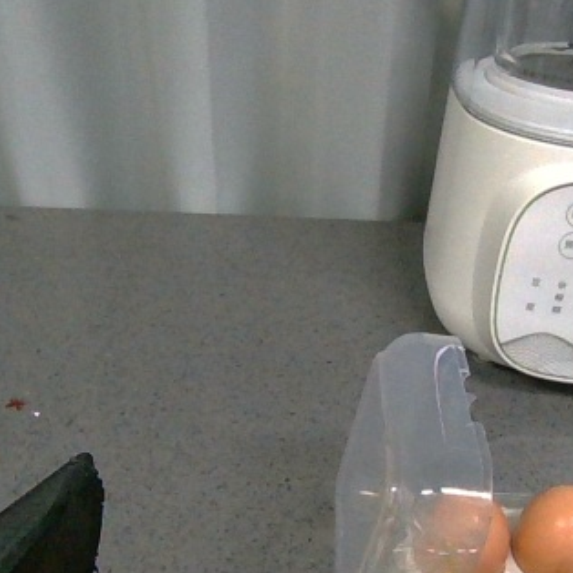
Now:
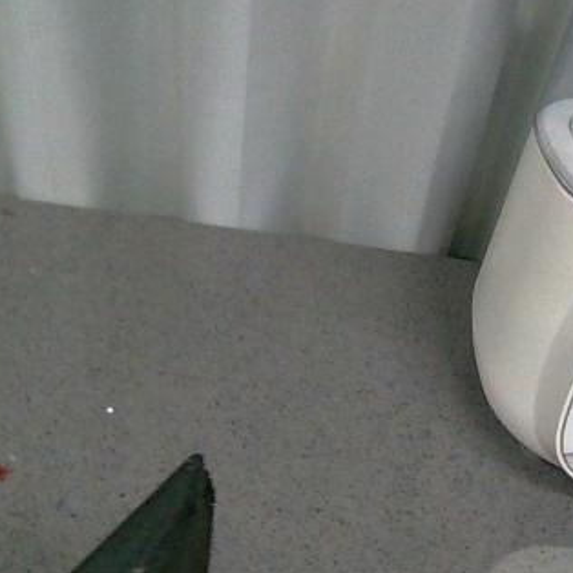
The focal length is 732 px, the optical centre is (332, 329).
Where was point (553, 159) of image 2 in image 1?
[462, 95]
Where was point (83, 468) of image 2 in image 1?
[88, 396]
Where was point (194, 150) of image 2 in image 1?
[171, 145]
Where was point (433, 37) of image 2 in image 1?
[367, 21]
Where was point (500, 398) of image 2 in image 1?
[447, 311]
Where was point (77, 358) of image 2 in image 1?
[79, 319]
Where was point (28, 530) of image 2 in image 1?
[43, 442]
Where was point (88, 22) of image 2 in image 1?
[68, 41]
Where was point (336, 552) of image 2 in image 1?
[308, 441]
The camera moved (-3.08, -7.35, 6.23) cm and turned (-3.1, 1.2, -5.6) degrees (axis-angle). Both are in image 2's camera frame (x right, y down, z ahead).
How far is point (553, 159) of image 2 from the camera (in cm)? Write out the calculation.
In image 1: (462, 95)
Lens distortion: small
Without the rotation = (462, 95) rotated by (3.1, -1.2, 5.6) degrees = (473, 65)
Shift in y = 65 - 159 = -94 px
Pixels from centre = 65 - 329 = -264 px
Depth = (focal length × move down - pixels from centre × move ahead) / shift = (732 × (-7.35) - (-264) × 6.23) / (-94) = (-5380.2 - (-1644.72)) / (-94) = -3735.48 / (-94) = 39.7 cm
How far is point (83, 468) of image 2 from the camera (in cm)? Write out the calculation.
In image 1: (88, 396)
Lens distortion: small
Without the rotation = (88, 396) rotated by (3.1, -1.2, 5.6) degrees = (68, 332)
Shift in y = 332 - 468 = -136 px
Pixels from centre = 332 - 329 = 3 px
Depth = (focal length × move down - pixels from centre × move ahead) / shift = (732 × (-7.35) - 3 × 6.23) / (-136) = (-5380.2 - 18.69) / (-136) = -5398.89 / (-136) = 39.7 cm
